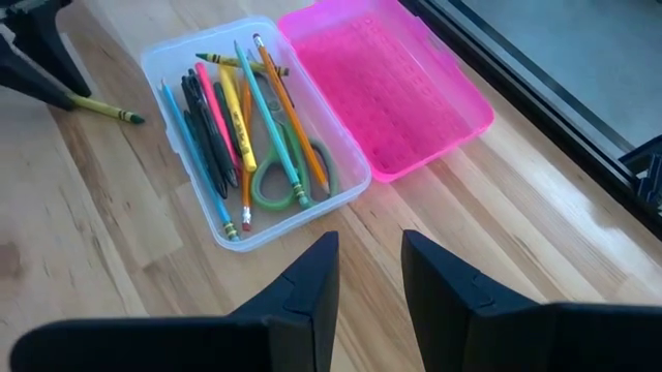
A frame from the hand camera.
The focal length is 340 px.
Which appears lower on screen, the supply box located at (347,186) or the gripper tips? the gripper tips
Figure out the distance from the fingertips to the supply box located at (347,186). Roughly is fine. 20 cm
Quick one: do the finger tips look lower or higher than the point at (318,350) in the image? higher
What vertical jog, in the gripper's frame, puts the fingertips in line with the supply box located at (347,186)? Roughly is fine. down 5 cm
